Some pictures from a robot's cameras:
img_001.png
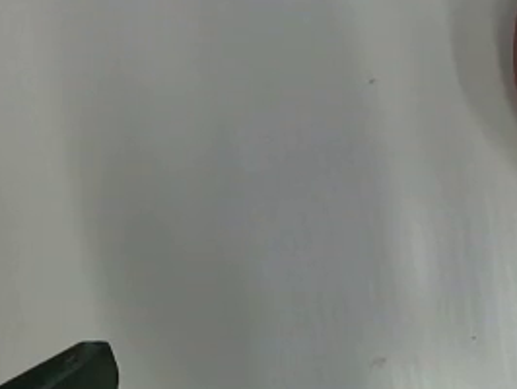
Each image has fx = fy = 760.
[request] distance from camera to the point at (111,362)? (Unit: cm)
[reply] approximately 15.0 centimetres
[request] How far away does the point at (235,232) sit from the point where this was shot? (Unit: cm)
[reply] approximately 29.5 centimetres
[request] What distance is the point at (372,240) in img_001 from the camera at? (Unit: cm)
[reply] approximately 28.9 centimetres
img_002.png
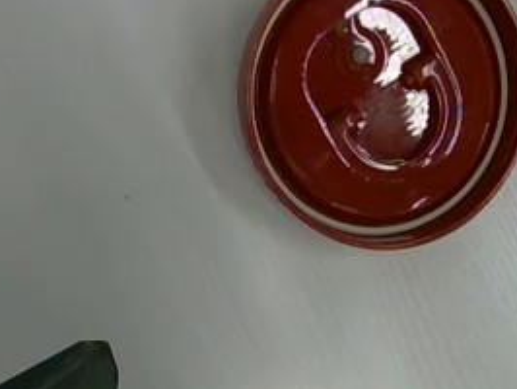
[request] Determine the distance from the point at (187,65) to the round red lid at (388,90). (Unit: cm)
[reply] approximately 8.1 centimetres
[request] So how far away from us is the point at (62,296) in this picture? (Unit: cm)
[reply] approximately 30.3 centimetres
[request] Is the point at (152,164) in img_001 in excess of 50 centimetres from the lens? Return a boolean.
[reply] false
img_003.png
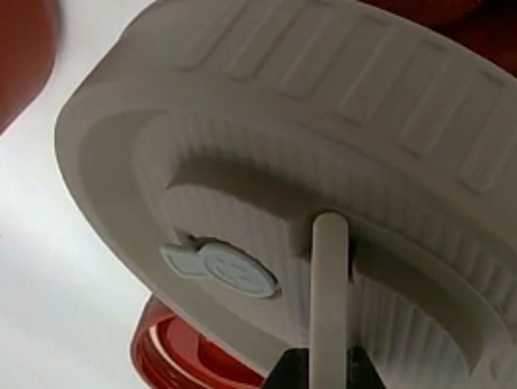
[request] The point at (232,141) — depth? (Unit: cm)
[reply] approximately 11.2 centimetres
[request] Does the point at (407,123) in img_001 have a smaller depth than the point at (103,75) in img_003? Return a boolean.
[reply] false
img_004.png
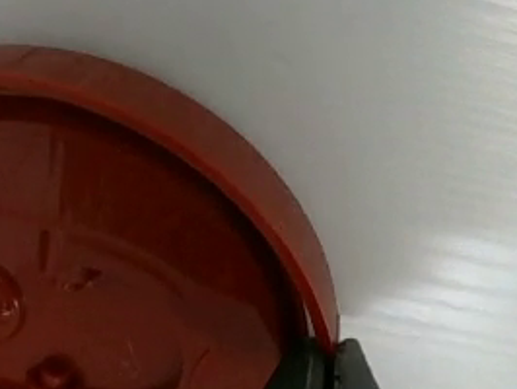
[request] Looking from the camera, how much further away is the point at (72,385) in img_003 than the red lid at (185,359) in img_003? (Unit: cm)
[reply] approximately 20.1 centimetres
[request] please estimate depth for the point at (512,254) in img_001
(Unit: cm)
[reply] approximately 28.2 centimetres
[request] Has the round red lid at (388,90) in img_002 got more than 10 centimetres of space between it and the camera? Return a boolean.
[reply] true
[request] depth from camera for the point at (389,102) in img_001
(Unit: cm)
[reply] approximately 29.0 centimetres
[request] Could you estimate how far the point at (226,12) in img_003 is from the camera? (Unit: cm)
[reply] approximately 10.6 centimetres
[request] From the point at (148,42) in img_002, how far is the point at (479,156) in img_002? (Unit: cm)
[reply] approximately 14.0 centimetres
